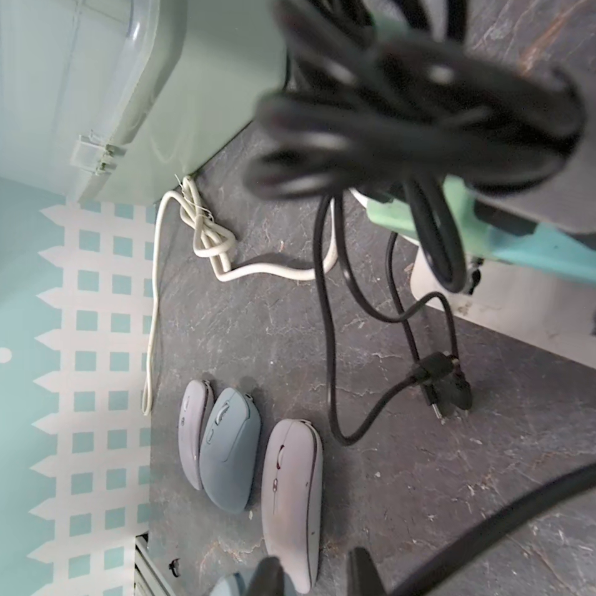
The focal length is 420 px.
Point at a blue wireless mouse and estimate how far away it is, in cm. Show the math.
Position in the image: (232, 426)
Opposite edges: (220, 507), (237, 392)
Apparent size = sqrt((237 - 220)^2 + (507 - 392)^2) = 116 px
Real size ≈ 9.8 cm
Depth = focal length * real size / apparent size = 420 * 9.8 / 116 = 35.5 cm
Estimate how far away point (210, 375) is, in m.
0.465
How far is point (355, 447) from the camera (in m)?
0.269
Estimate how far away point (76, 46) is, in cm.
28.6
